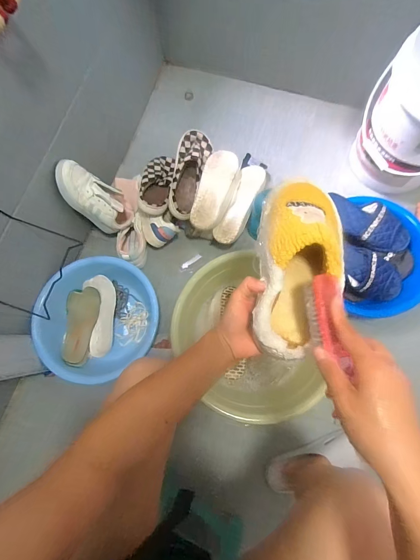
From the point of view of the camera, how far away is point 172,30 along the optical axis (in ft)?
3.005

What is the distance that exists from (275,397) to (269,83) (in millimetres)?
1110

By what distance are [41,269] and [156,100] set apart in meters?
0.681

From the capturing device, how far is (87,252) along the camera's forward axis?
0.912 m

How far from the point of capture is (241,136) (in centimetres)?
96.8

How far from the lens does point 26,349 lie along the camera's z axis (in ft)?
2.342

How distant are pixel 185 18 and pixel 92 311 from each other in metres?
0.966

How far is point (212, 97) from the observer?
39.88 inches

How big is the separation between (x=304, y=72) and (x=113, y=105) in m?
0.712

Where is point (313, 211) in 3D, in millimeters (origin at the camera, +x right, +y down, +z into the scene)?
(131, -87, 364)

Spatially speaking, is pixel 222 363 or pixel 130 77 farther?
pixel 130 77

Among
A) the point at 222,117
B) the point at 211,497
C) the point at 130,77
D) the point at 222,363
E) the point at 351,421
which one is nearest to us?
the point at 351,421

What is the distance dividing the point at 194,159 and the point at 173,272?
13.40 inches

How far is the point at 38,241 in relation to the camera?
0.713 meters

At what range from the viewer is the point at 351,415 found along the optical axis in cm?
25.1

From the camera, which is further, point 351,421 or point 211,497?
point 211,497

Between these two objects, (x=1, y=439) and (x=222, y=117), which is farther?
(x=222, y=117)

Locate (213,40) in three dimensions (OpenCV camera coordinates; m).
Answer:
(0.013, -0.811, 0.971)

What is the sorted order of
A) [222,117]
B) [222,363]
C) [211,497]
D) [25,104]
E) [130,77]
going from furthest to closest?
1. [222,117]
2. [130,77]
3. [211,497]
4. [25,104]
5. [222,363]

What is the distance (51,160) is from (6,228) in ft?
0.674

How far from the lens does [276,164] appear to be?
3.127 feet

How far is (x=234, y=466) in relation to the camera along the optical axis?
758 millimetres

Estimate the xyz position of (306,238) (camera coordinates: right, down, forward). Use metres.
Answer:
(0.110, -0.047, 0.325)
